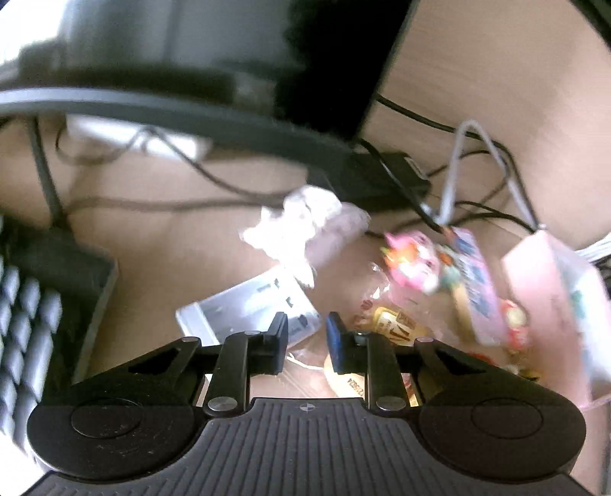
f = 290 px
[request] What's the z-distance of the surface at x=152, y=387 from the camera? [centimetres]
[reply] 6.2cm
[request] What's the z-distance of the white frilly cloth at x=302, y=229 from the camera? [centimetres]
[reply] 15.8cm
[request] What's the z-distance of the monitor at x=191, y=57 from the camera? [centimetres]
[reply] 8.9cm
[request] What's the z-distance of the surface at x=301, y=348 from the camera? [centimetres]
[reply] 16.3cm
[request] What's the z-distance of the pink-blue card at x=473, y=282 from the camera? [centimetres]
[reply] 20.6cm
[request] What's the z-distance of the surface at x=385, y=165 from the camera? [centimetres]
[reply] 21.7cm
